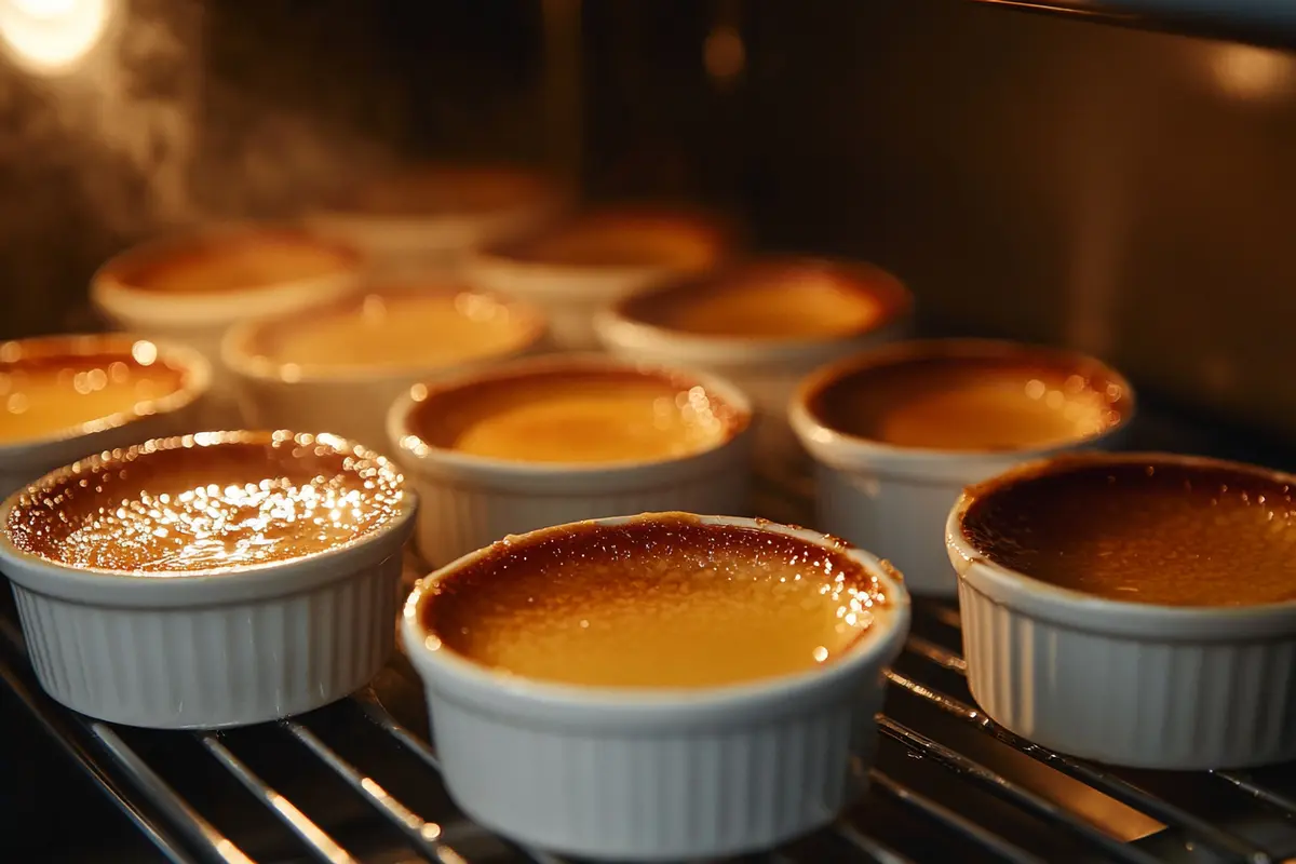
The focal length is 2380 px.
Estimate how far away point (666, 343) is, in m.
0.689
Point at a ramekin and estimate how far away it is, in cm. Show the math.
Position in the image: (558, 487)
Edge pixels: (414, 482), (747, 459)
Size in the image = √((747 - 414)² + (482 - 459)²) = 334 px
Actual size ≈ 8.5 cm
Distance = focal length × actual size / size in the image = 2380 × 8.5 / 334 = 60.6 cm
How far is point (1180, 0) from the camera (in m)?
0.458
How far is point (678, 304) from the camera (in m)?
0.734
